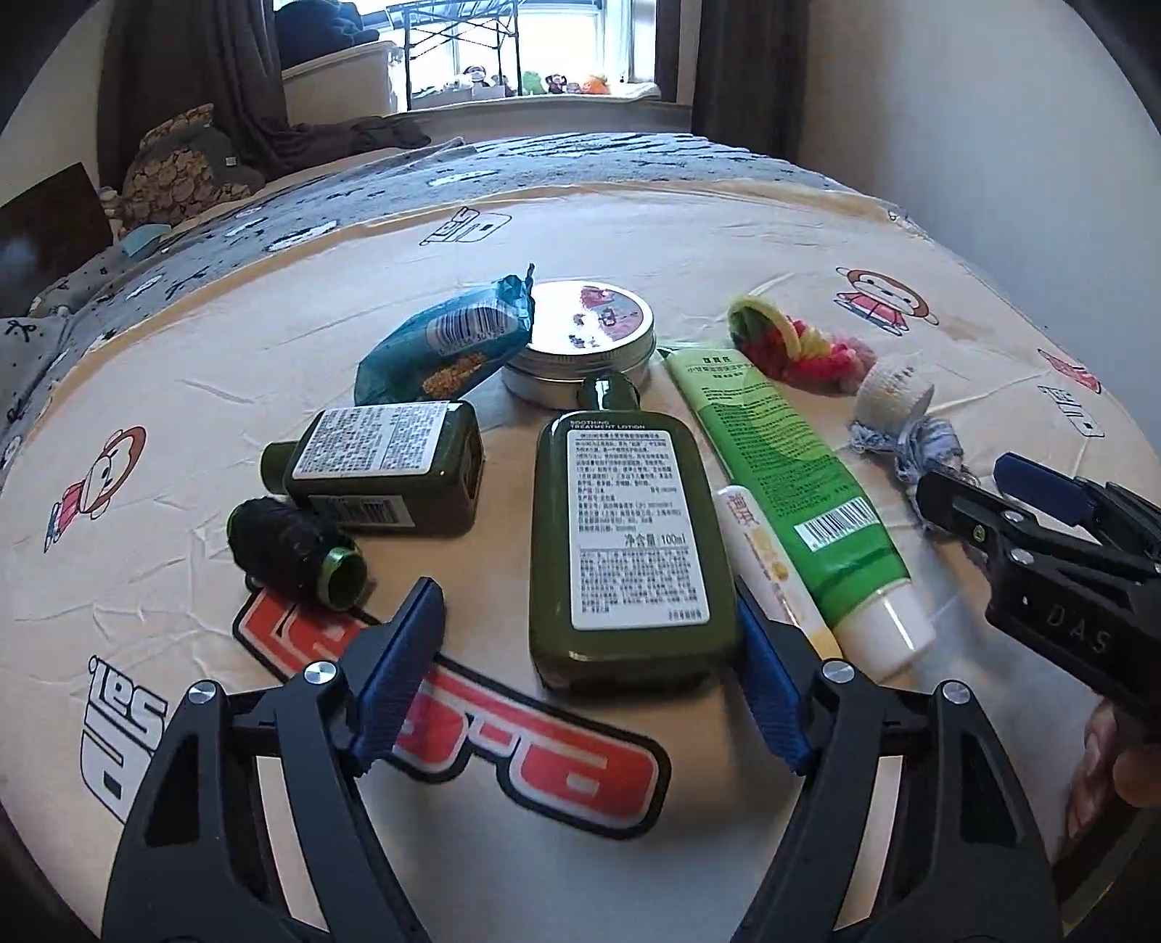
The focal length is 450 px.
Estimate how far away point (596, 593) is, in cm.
9.4
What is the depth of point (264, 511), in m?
0.111
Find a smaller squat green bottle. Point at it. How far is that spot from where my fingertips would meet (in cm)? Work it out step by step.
Where the fingertips would meet: at (581, 584), depth ≈ 13.1 cm
Smaller squat green bottle: at (630, 587), depth ≈ 9.5 cm
Ahead = object depth - fingertip depth = 9.5 - 13.1 = -3.6 cm
Right of the fingertips ≈ 1.1 cm
Down from the fingertips ≈ -0.9 cm
Total distance = sqrt(ahead^2 + right^2 + down^2) = sqrt((-3.6)^2 + 1.1^2 + (-0.9)^2) = 3.9 cm
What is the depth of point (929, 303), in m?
0.278
